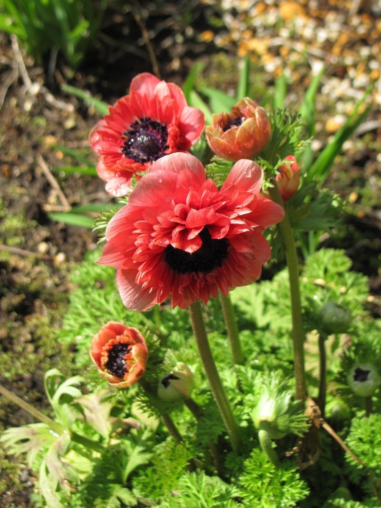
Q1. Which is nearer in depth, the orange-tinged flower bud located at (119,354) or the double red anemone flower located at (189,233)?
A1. The double red anemone flower.

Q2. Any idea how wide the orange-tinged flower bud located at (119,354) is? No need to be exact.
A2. 1 in

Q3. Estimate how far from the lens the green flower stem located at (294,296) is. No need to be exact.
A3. The camera is 14 in from the green flower stem located at (294,296).

